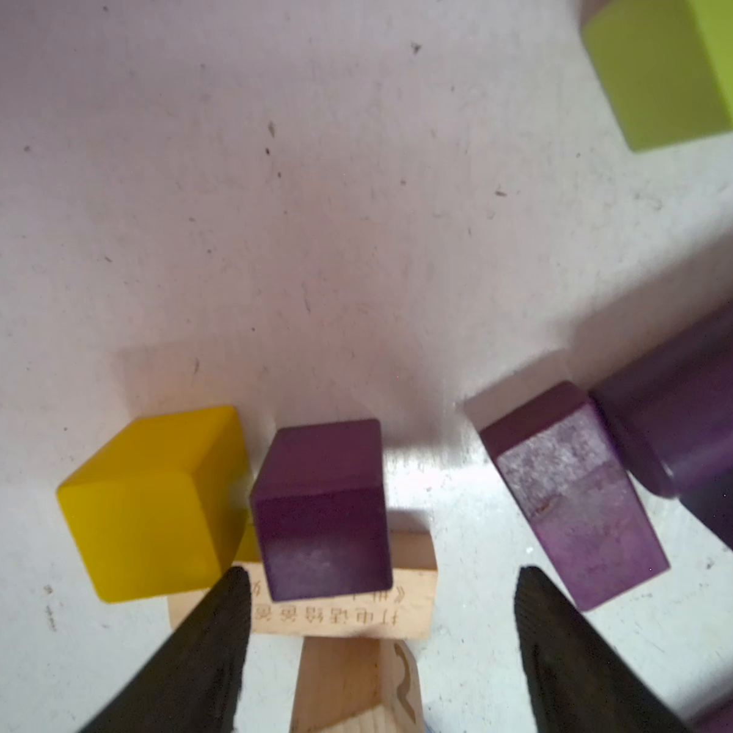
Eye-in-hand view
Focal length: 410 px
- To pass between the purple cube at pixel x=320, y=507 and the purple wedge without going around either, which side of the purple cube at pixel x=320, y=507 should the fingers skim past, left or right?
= right
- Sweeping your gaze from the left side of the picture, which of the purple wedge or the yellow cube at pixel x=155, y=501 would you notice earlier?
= the yellow cube
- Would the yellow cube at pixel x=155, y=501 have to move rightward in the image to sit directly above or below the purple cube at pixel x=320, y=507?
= yes
